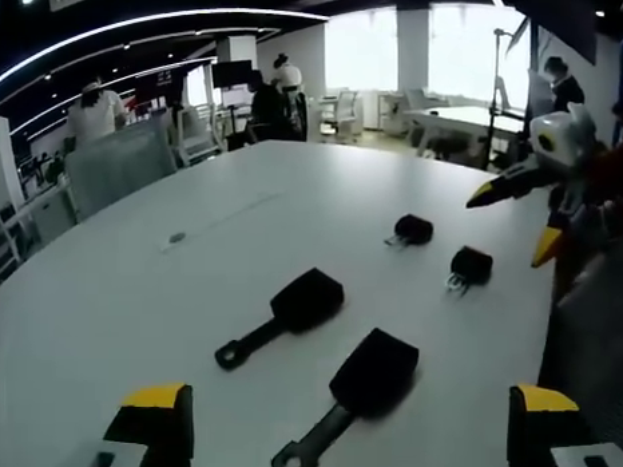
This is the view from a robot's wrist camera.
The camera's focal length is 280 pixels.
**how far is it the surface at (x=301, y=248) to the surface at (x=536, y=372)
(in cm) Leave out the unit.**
35.8

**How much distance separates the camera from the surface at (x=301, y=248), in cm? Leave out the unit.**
43.3

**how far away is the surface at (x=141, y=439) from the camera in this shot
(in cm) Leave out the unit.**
5.7

